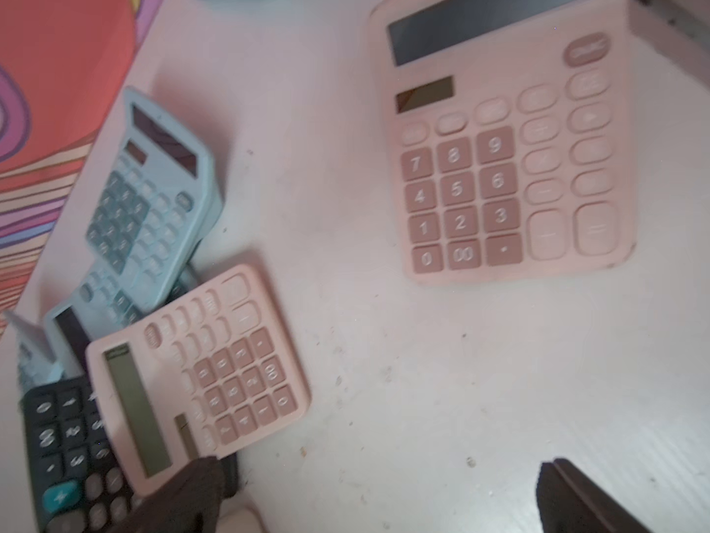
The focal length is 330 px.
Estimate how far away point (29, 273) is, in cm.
45.9
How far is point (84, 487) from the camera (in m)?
0.263
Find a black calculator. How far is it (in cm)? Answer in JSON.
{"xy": [84, 496], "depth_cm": 26.1}
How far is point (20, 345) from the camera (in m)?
0.384
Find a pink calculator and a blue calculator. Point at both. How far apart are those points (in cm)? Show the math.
Pink calculator: pixel (505, 79), depth ~ 16.7 cm
Blue calculator: pixel (156, 213), depth ~ 27.5 cm
Offset across the image ~ 25.3 cm
Depth offset = 27.5 - 16.7 = 10.8 cm
Distance = sqrt(offset across the image**2 + depth offset**2) = sqrt(25.3**2 + 10.8**2) = 27.5 cm
